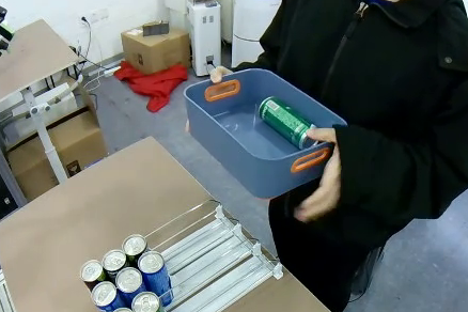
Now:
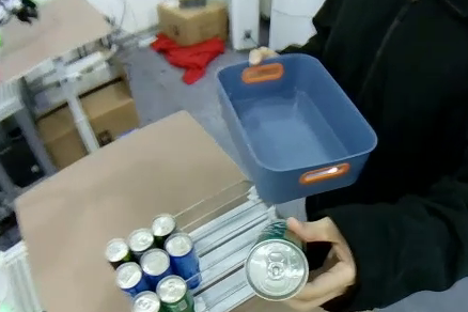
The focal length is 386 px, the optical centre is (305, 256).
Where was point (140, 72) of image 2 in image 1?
[106, 101]
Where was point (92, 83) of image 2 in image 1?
[60, 114]
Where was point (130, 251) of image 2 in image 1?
[105, 271]
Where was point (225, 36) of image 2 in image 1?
[188, 63]
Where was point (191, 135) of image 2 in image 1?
[158, 160]
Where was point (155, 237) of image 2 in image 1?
[128, 257]
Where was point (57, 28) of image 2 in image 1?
[24, 59]
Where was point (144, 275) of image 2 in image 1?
[119, 292]
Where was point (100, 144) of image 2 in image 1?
[70, 175]
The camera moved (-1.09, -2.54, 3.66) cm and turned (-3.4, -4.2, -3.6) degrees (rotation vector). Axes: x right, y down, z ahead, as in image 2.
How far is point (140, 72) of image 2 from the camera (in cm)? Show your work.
In image 1: (106, 101)
Lens distortion: too large to triangulate
Depth by eye: about 260.2 cm
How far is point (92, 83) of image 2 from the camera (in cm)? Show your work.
In image 1: (60, 114)
Lens distortion: too large to triangulate
Depth by eye: about 188.9 cm
